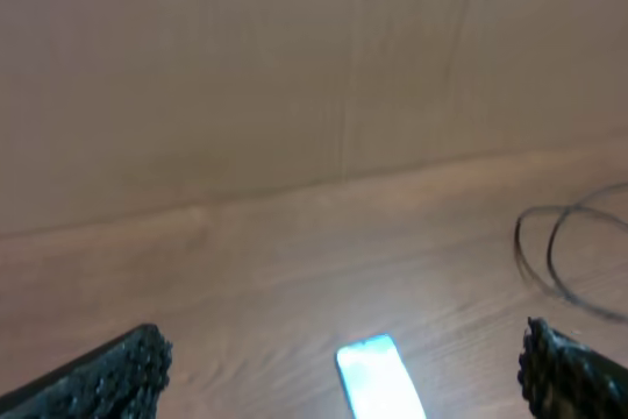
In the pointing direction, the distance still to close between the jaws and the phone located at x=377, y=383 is 9 inches.
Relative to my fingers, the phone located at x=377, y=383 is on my right.
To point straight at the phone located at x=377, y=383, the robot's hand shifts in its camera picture down.
